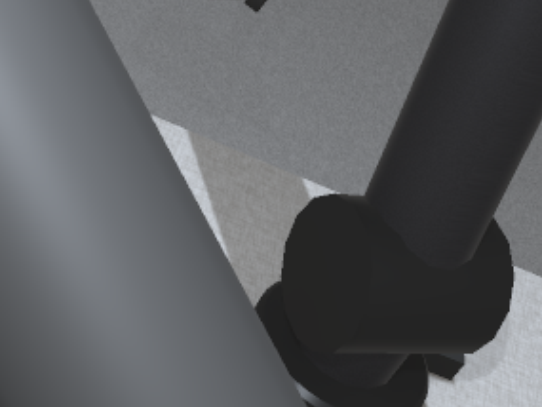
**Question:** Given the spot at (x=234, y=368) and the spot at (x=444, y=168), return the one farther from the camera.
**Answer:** That's the spot at (x=444, y=168).

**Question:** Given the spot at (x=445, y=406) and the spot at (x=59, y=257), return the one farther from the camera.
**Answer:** That's the spot at (x=445, y=406).

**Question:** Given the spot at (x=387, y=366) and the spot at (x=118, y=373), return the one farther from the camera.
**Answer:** That's the spot at (x=387, y=366).

